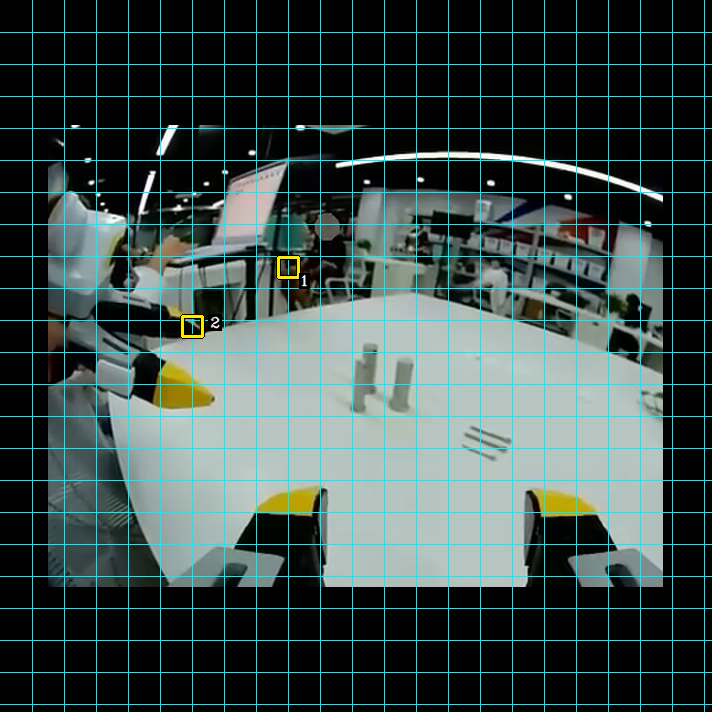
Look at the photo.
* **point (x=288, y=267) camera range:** 2.3 m
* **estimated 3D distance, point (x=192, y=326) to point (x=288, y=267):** 2.2 m
